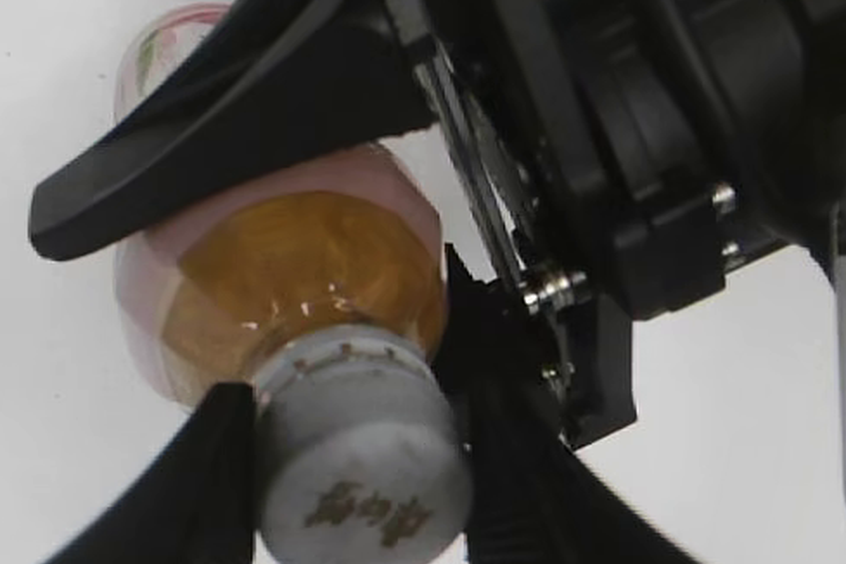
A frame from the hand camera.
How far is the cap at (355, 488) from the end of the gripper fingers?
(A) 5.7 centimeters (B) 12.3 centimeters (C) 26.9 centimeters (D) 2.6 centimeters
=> D
